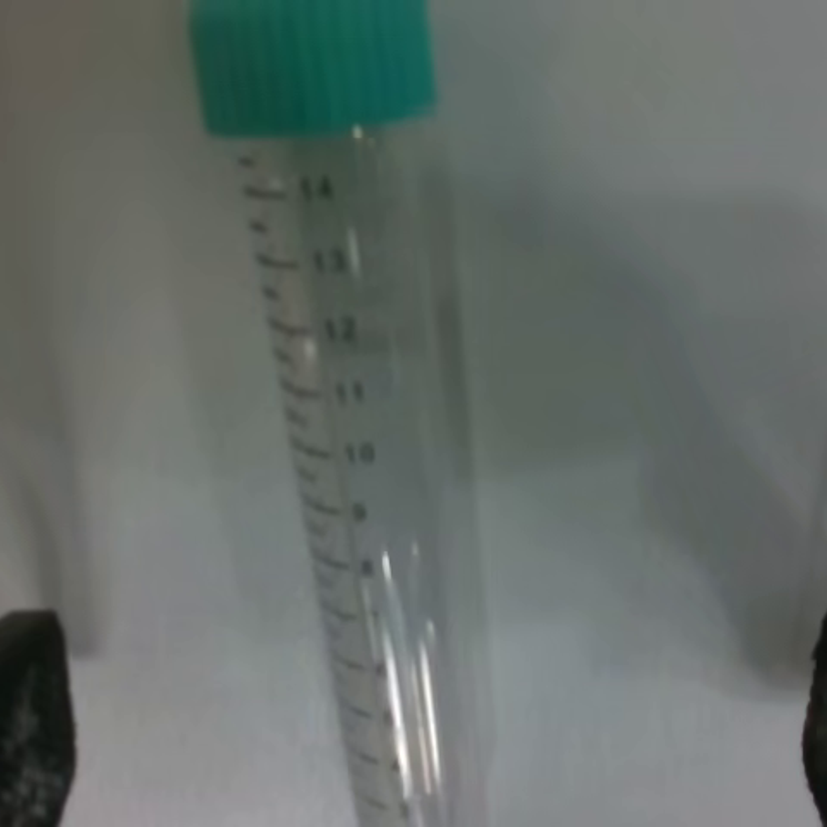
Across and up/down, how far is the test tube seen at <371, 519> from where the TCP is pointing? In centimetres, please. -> left by 0.6cm, up by 1.7cm
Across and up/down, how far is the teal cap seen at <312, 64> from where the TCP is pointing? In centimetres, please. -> left by 1.1cm, up by 6.6cm
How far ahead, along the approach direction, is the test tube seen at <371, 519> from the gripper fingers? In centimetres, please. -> 0.7cm
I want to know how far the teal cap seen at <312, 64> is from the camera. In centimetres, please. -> 9.5cm
